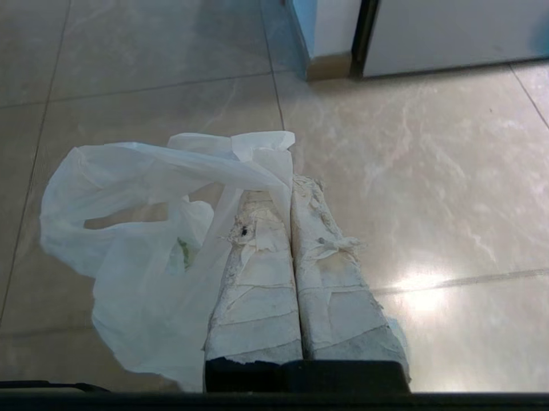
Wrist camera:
How far is point [251, 71] from me, looking through this camera (cm)?

99.8 cm

Between point [104, 382] and point [89, 103], which is at greater depth?

Point [89, 103]

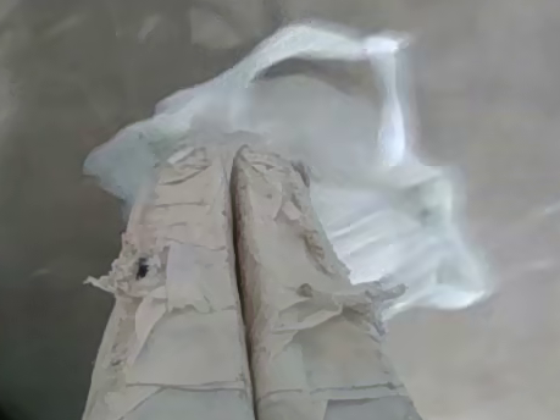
How far is point [481, 172] from me, looking through this camera (cm)?

67.3 cm

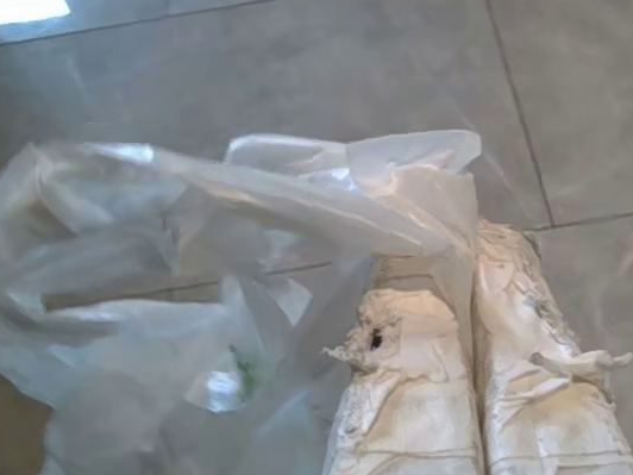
How far is point [551, 166] from me, looking through this camera (cm)?

84.3 cm

